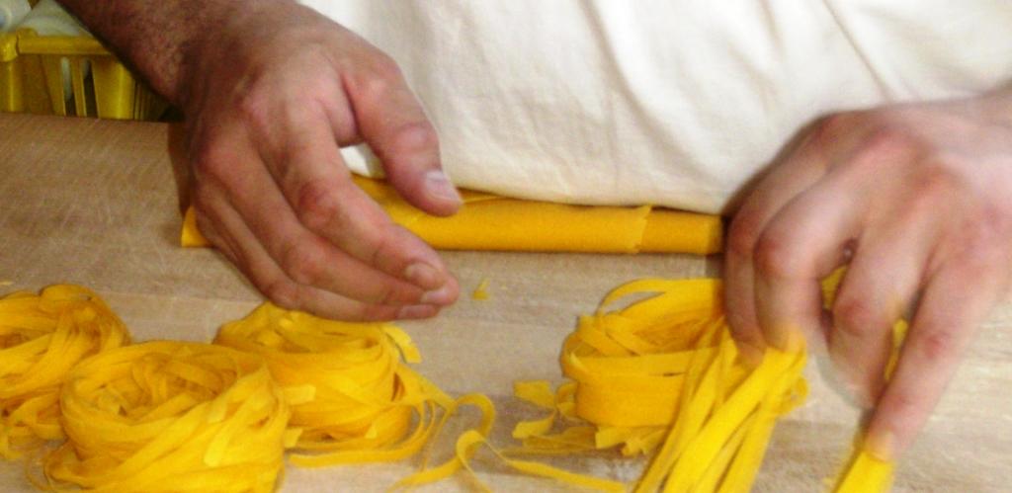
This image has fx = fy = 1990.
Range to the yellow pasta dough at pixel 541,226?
41.4 in
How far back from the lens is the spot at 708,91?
39.1 in
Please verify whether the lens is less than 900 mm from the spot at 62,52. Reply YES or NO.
NO
